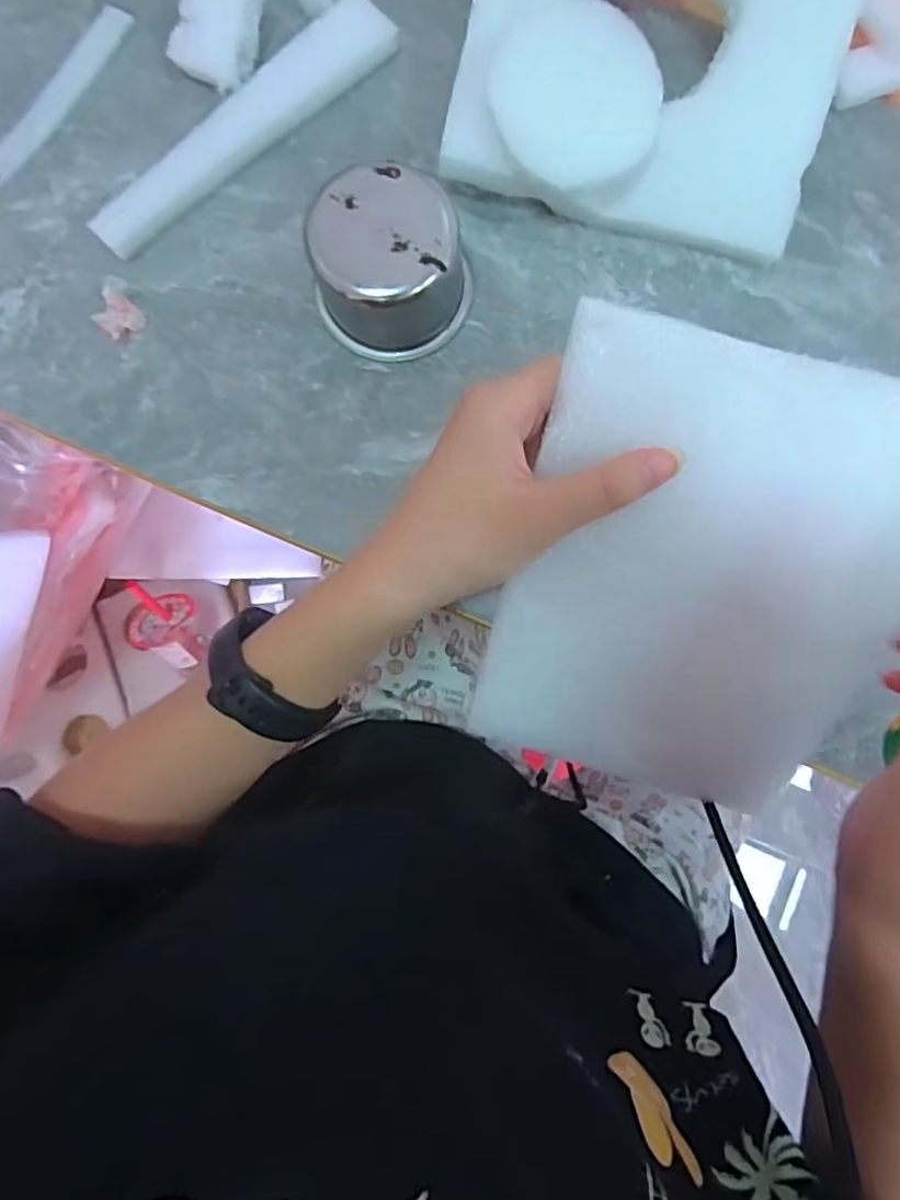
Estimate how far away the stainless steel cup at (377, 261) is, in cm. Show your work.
Endpoints: (386, 161), (386, 361)
Physical size: about 9.5 cm
Size in the image = 361 - 161 = 200 px
Focal length: about 650 px
Distance = focal length * physical size / size in the image = 650 * 9.5 / 200 = 30.9 cm
